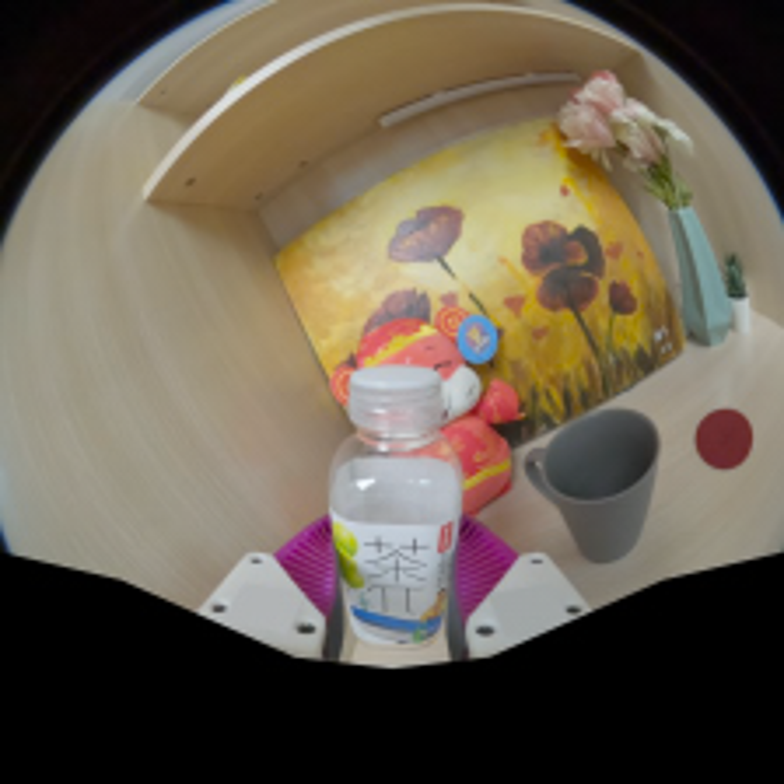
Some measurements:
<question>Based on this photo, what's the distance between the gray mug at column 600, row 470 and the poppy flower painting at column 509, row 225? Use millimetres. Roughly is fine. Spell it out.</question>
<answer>two hundred ninety-six millimetres</answer>
